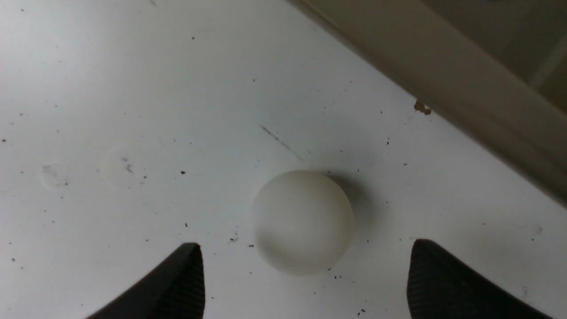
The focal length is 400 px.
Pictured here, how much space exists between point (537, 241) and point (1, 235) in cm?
23.4

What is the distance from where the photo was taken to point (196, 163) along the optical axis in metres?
0.168

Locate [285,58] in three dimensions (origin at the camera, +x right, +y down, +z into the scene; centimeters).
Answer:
(-0.3, -4.4, 16.5)

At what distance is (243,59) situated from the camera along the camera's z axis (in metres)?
0.164

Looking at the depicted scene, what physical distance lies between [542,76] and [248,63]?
0.412 feet

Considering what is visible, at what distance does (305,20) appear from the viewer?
163 mm

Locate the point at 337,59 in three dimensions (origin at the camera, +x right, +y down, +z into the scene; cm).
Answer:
(1.9, -4.5, 16.7)

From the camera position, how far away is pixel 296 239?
176 millimetres

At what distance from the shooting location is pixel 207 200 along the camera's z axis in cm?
17.1

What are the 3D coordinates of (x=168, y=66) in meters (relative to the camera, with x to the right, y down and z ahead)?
(-0.049, -0.040, 0.162)

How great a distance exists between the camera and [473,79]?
17.0cm

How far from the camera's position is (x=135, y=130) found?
164 mm

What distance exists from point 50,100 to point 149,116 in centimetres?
3.8

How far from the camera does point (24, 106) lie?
15.9 cm

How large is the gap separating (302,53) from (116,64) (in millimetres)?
74

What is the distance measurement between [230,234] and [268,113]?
0.055m

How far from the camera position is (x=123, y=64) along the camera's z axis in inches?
6.30

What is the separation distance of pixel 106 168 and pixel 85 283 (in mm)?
51
